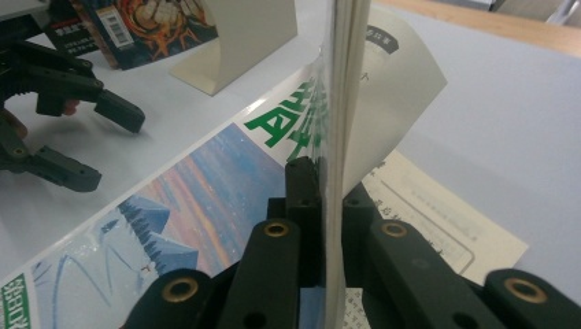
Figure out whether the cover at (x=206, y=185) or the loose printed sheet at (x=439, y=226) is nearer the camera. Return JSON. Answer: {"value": "loose printed sheet"}
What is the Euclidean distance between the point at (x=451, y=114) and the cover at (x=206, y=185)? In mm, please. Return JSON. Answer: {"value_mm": 207}
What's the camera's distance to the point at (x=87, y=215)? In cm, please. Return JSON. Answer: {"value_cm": 22.3}
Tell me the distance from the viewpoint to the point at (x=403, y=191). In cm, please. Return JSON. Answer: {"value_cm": 20.5}
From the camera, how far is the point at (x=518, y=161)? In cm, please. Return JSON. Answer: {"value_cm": 20.9}
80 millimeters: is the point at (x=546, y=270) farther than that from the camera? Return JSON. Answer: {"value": true}
